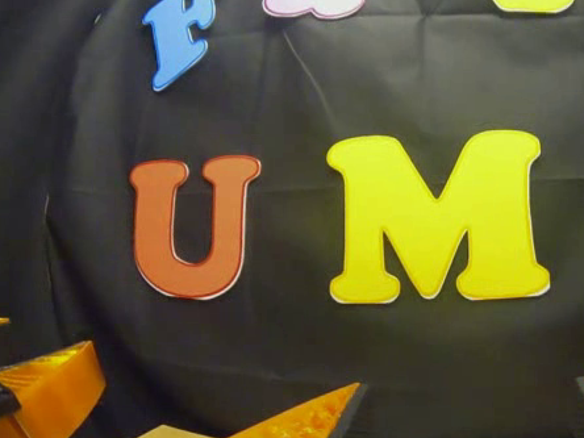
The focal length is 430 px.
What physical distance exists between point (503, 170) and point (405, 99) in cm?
22.7

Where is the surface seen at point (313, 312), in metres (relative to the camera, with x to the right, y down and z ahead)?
(0.030, 0.179, 0.714)

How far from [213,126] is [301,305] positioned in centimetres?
42.0

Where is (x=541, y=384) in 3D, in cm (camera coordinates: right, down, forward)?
(37.6, 32.3, 55.5)

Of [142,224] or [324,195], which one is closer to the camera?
[324,195]

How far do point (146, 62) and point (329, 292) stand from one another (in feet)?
2.392

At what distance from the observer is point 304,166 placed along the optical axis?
29.53 inches

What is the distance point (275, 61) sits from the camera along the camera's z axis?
803mm

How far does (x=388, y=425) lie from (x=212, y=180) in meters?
0.592

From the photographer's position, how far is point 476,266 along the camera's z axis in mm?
609

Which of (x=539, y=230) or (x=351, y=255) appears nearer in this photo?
(x=539, y=230)

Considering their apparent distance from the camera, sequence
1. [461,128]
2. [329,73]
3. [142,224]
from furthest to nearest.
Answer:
[142,224] → [329,73] → [461,128]

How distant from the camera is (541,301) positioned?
0.564m

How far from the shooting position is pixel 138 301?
33.66 inches

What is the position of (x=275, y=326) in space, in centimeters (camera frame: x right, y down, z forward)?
(-4.0, 21.3, 74.0)

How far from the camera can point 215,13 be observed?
2.852 feet

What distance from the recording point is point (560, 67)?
59.6cm

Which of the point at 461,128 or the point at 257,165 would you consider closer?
the point at 461,128

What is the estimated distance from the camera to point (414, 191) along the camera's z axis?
659 mm

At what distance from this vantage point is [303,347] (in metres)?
0.717

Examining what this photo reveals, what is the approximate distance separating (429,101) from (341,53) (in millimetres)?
215

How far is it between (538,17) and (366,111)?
406 mm

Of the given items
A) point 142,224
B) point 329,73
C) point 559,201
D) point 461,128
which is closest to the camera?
point 559,201
